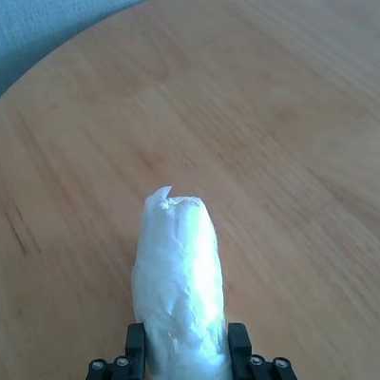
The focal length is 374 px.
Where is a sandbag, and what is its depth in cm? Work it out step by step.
Location: (180, 289)
Edges: (133, 302), (222, 291)
Span in pixels = √((222 - 133)² + (302 - 291)²) = 90 px
Physical span ≈ 4.1 cm
Distance from the camera = focal length × physical span / span in pixels = 374 × 4.1 / 90 = 17.0 cm
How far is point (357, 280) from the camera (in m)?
0.22
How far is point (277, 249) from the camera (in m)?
0.23
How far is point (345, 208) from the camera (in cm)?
24.3
